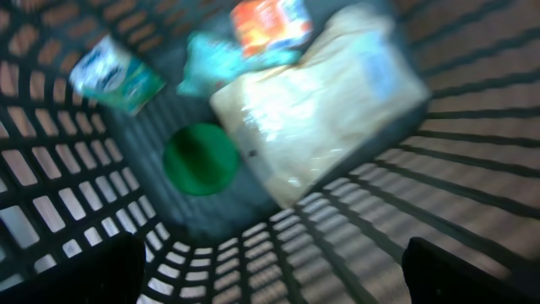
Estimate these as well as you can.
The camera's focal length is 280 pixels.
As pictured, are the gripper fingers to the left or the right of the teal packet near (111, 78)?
Right.

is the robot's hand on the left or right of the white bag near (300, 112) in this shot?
Left.

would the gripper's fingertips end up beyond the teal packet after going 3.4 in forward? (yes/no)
No.

